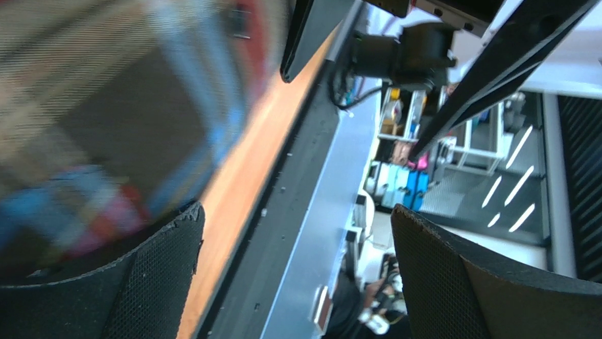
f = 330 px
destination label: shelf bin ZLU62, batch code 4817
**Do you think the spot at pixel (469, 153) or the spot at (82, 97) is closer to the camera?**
The spot at (82, 97).

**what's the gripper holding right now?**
nothing that i can see

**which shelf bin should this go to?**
it should go to shelf bin ZLU62.

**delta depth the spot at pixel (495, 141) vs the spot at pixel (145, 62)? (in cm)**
425.5 cm.

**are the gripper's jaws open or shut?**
they look open, with a wide gap between them.

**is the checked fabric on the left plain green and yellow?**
no, it's mostly dark grey or brown with blue and red in the pattern.

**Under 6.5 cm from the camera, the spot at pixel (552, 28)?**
No.

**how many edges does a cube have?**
a cube has 12 edges.

